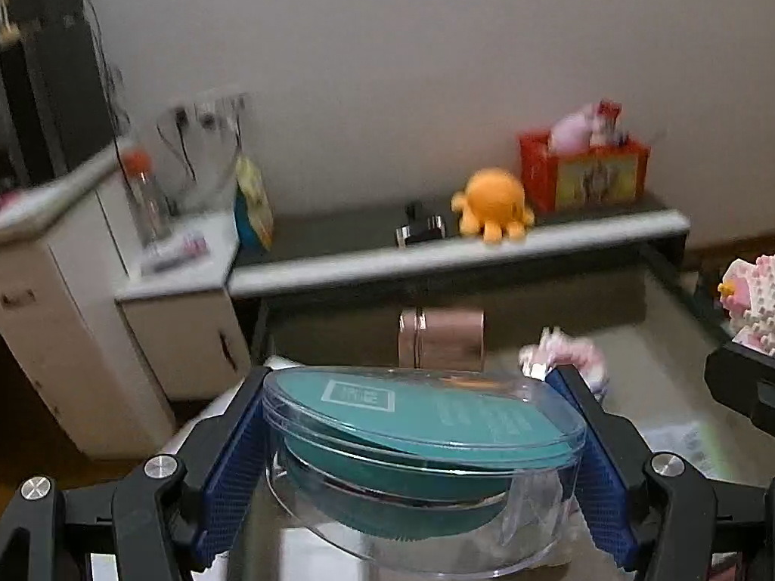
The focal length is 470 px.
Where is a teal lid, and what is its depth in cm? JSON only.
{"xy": [420, 456], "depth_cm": 7.1}
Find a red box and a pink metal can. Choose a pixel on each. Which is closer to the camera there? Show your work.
Red box: pixel (582, 168), depth ≈ 112.8 cm
Pink metal can: pixel (441, 338), depth ≈ 27.6 cm
Comparison: 27.6 < 112.8
Closer: pink metal can
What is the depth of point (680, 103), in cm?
129.3
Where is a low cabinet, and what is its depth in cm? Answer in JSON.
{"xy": [497, 245], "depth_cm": 104.6}
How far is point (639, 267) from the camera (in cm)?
31.6
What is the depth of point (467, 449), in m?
0.075
